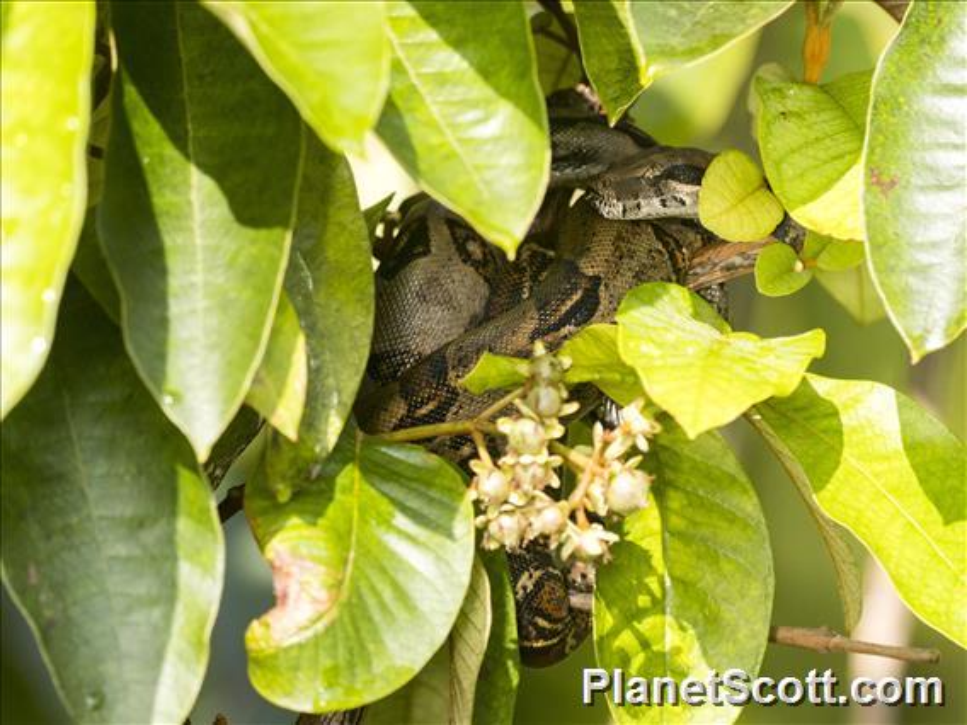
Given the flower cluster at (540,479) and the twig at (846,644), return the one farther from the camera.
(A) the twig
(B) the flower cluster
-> (A)
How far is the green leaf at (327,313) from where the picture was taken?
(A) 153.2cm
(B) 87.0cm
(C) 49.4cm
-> (B)
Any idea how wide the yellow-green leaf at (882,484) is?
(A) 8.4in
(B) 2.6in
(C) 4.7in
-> (B)
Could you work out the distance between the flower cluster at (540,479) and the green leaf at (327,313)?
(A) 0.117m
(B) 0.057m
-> (A)
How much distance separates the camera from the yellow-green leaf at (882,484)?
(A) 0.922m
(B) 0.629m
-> (A)
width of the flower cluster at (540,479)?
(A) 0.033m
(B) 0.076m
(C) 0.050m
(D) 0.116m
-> (B)
